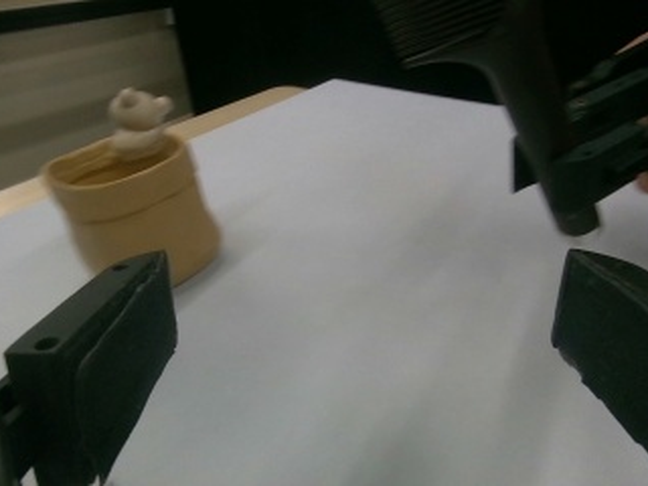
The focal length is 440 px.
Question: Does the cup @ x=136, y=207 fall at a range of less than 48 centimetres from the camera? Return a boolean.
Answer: true

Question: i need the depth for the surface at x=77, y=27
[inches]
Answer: 52 inches

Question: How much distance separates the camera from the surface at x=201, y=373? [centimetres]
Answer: 21 centimetres

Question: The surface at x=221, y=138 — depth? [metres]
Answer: 0.46 metres

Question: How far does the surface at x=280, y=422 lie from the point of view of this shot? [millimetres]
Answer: 190 millimetres

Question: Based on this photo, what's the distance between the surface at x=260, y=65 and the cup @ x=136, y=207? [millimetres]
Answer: 1070 millimetres

